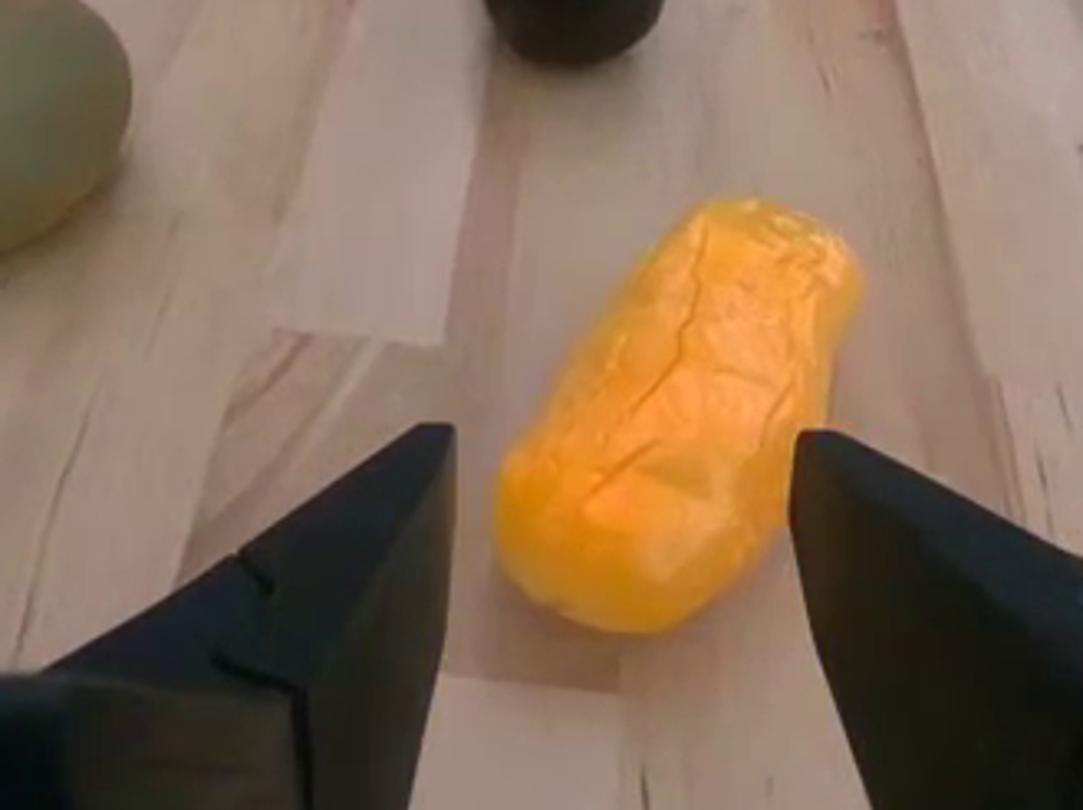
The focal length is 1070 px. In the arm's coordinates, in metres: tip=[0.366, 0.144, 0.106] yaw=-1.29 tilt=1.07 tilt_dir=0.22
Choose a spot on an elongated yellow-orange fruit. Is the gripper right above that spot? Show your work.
Elongated yellow-orange fruit: pixel (669, 409)
Going straight down, the gripper lands at: (539, 798)
Error right in the picture ~ 0.019 m
Error up in the picture ~ 0.054 m
Picture right, in the arm's axes = (cos(yaw), sin(yaw)) = (cos(-1.29), sin(-1.29)) = (0.277, -0.961)
Picture up, in the arm's axes = (-sin(yaw), cos(yaw)) = (0.961, 0.277)
Move = error right * picture right + error up * picture up = 0.019 * (0.277, -0.961) + 0.054 * (0.961, 0.277) = (0.057, -0.003) m
Goal = tip + move = (0.366, 0.144) + (0.057, -0.003) = (0.423, 0.141) m
Distance to move = sqrt(0.057**2 + (-0.003)**2) = 0.057 m
Lined up (within 0.02 m)? 0.057 >= 0.02, so no
